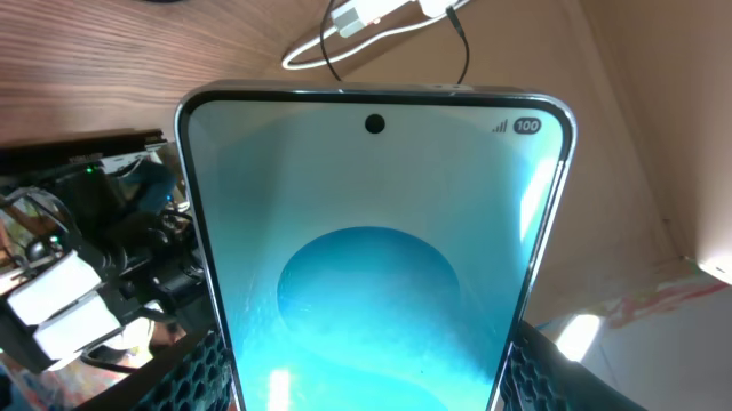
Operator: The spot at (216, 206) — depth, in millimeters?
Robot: about 73 mm
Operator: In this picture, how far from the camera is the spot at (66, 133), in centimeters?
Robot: about 39.2 cm
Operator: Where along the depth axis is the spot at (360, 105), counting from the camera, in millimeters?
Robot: about 64 mm
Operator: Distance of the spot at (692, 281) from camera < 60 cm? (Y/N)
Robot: N
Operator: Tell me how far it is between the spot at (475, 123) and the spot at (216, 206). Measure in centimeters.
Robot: about 5.1 cm
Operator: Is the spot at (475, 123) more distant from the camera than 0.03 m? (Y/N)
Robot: Y
